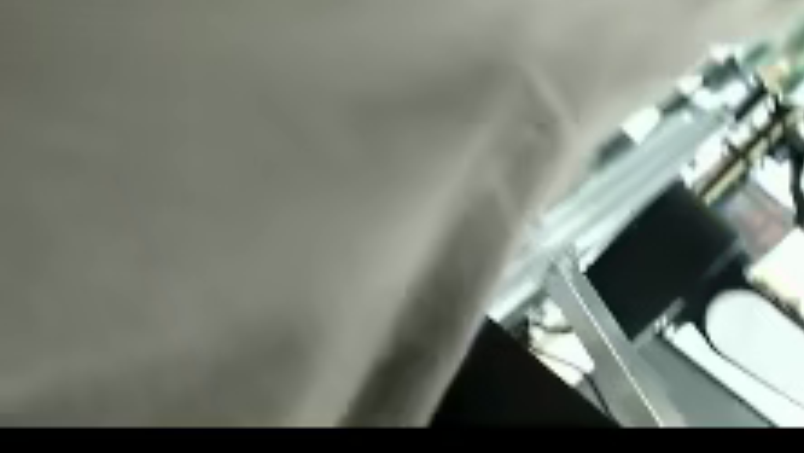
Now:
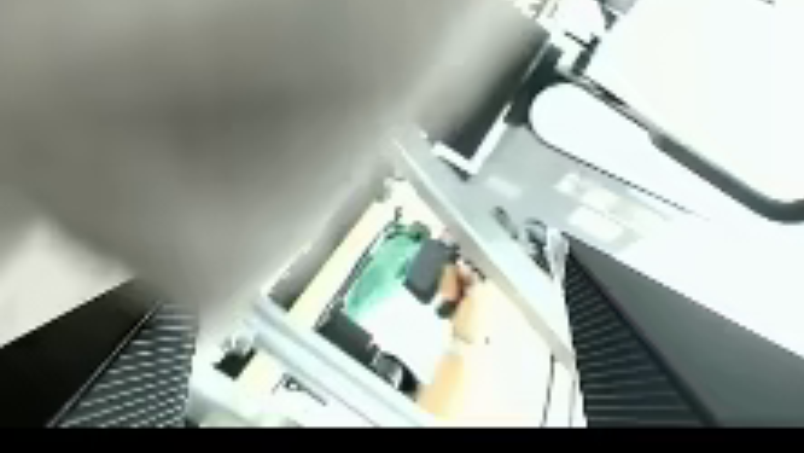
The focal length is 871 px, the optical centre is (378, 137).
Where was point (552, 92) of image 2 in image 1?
[733, 299]
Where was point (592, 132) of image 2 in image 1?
[775, 352]
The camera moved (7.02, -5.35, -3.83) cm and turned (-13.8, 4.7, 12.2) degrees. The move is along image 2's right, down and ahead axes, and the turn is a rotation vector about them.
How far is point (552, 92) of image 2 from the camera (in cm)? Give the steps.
Match in image 1: (733, 299)
Lens distortion: small
Corrected for the turn = (733, 299) rotated by (13.8, -4.7, -12.2) degrees = (654, 19)
Disparity in x = 654 − 552 = 102 px
Pixels from centre = 654 − 378 = 276 px
Depth = (focal length × move right − pixels from centre × move ahead) / disparity = (871 × 7.02 − 276 × (-3.83)) / 102 = (6114.42 − (-1057.08)) / 102 = 7171.5 / 102 = 70.3 cm
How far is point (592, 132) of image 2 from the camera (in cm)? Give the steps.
Match in image 1: (775, 352)
Lens distortion: small
Corrected for the turn = (775, 352) rotated by (13.8, -4.7, -12.2) degrees = (698, 60)
Disparity in x = 698 − 592 = 106 px
Pixels from centre = 698 − 378 = 320 px
Depth = (focal length × move right − pixels from centre × move ahead) / disparity = (871 × 7.02 − 320 × (-3.83)) / 106 = (6114.42 − (-1225.6)) / 106 = 7340.02 / 106 = 69.2 cm
